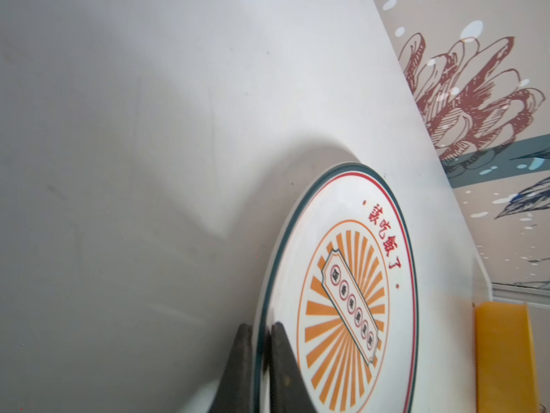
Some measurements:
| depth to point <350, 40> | 19.4 cm |
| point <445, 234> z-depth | 38.2 cm |
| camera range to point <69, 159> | 6.0 cm |
